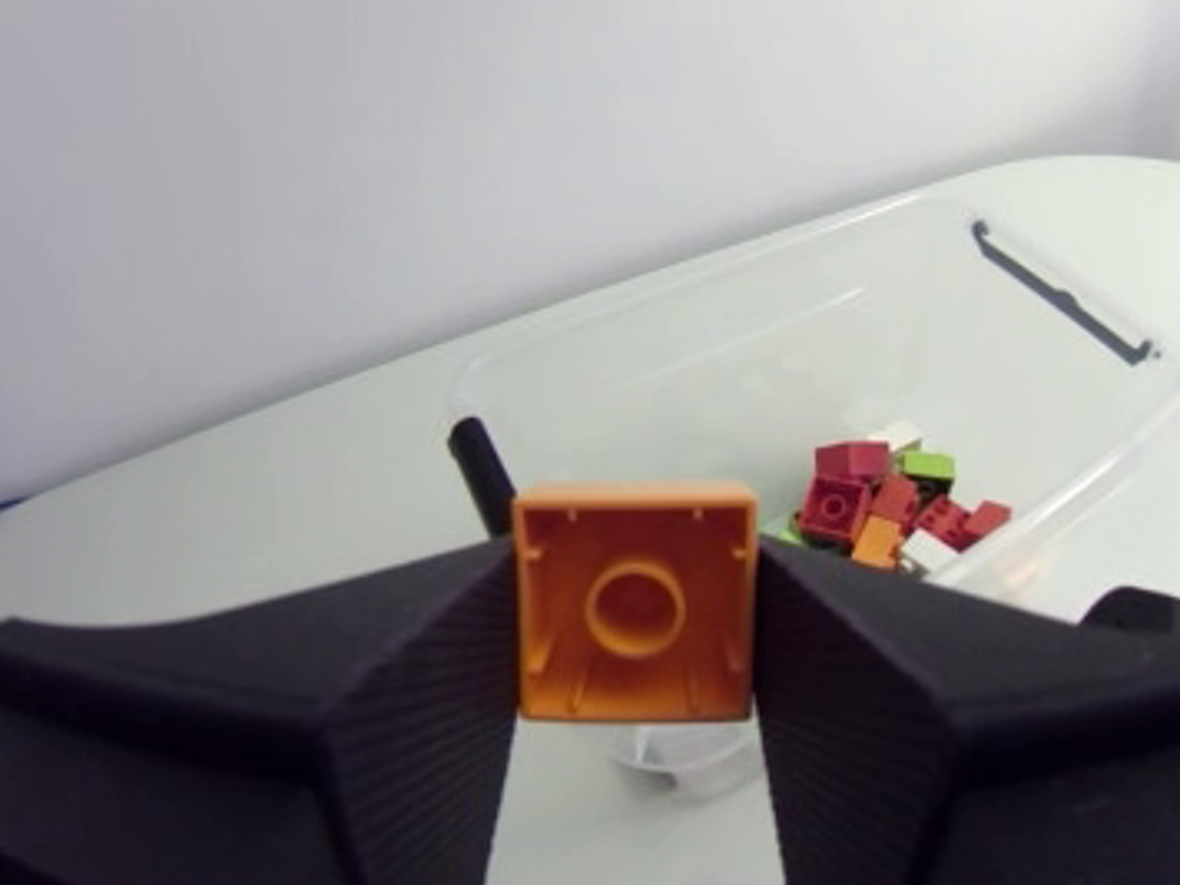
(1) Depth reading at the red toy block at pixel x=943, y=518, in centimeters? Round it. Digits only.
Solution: 40
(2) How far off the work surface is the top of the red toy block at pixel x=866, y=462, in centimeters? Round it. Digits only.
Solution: 6
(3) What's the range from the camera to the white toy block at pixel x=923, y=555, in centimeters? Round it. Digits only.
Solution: 37
